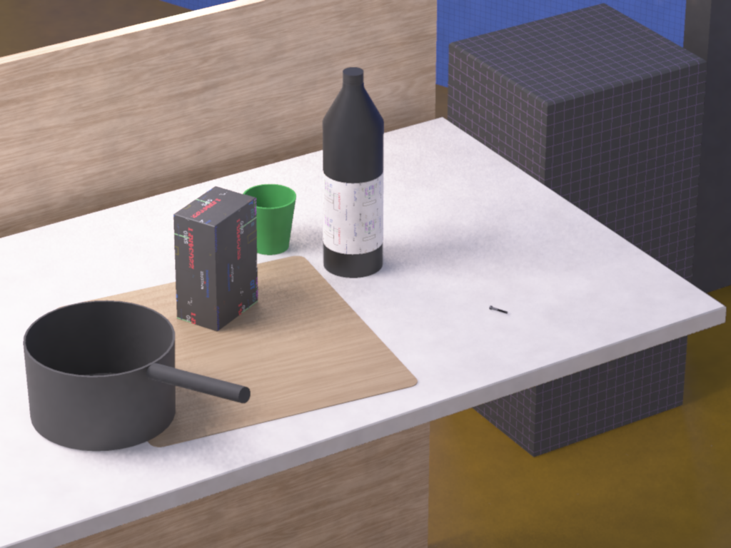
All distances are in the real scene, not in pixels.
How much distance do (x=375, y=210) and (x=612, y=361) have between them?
53.43 inches

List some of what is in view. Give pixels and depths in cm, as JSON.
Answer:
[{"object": "pot", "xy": [110, 397], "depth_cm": 347.9}, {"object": "cup", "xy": [273, 217], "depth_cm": 394.9}]

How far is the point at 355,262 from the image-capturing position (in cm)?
391.8

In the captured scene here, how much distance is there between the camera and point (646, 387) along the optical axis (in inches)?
205.73

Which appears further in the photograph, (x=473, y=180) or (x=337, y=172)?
(x=473, y=180)

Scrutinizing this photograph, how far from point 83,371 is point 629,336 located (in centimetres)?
76.4

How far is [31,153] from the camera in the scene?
404.8 cm

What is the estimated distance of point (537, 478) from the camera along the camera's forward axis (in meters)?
5.08

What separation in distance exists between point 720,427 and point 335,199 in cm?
159.8

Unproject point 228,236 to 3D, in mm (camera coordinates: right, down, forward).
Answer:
(-190, -52, 3747)

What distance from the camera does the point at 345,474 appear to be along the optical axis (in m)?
4.68

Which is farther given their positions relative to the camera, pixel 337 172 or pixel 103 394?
pixel 337 172

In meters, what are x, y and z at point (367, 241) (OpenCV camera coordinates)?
(0.004, -0.047, 3.907)

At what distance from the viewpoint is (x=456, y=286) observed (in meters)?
3.91

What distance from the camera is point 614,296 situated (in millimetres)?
3885

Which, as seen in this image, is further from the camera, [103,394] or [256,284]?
[256,284]

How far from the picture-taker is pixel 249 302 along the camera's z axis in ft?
12.61

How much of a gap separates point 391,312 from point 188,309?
0.29 meters
